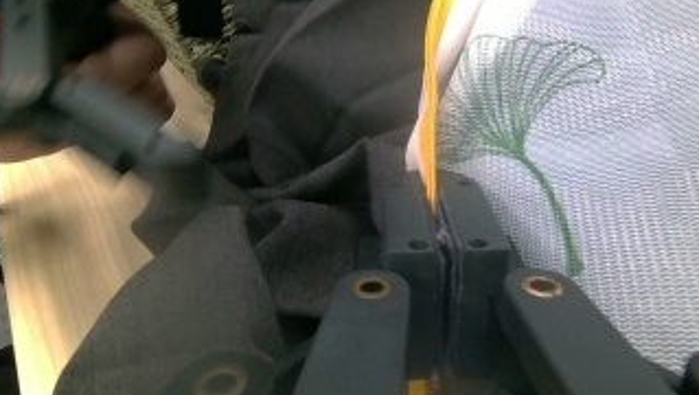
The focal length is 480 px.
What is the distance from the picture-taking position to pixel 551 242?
3.70 inches

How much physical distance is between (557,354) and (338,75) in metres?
0.131

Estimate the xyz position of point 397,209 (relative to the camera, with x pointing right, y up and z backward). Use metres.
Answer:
(0.009, -0.002, -0.091)

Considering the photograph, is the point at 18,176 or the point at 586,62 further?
the point at 18,176

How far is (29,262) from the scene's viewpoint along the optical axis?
286 millimetres

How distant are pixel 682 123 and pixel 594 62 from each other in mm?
22

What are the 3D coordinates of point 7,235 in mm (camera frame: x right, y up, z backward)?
(-208, -23, -306)

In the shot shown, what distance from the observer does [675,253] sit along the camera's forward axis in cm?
8.4

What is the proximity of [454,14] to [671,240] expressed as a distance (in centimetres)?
7.6

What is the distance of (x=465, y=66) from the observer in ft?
0.384

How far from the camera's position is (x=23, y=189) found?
331mm

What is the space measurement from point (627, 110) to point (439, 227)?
0.158ft

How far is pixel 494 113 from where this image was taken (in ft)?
0.358

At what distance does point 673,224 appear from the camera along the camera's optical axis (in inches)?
3.39

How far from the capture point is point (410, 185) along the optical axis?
0.337ft

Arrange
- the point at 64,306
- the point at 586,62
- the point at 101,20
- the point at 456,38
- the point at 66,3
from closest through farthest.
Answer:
1. the point at 586,62
2. the point at 456,38
3. the point at 66,3
4. the point at 101,20
5. the point at 64,306

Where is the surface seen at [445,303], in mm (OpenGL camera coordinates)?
(17, -18, -82)

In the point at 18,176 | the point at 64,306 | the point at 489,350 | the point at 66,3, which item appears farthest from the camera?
the point at 18,176

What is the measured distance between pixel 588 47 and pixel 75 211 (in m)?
0.301

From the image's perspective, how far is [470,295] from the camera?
3.01 inches

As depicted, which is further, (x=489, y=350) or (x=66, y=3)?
(x=66, y=3)

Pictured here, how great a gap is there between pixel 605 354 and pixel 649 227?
45mm

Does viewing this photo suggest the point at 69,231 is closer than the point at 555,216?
No
